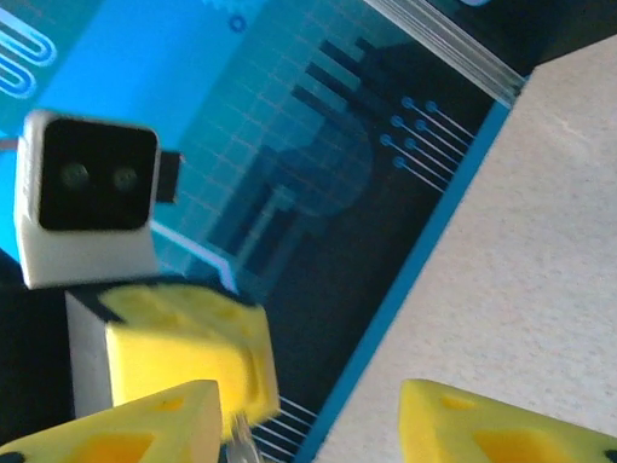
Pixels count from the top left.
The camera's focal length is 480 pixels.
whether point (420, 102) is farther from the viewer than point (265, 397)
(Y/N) Y
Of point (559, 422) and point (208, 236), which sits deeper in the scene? Point (208, 236)
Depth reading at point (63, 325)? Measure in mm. 158 mm
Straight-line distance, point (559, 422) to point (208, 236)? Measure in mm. 680 mm
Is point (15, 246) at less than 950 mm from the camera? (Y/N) Y
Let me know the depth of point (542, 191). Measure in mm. 566 mm
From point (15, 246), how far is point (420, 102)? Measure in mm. 662 mm
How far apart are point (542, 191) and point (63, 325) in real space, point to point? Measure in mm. 551 mm
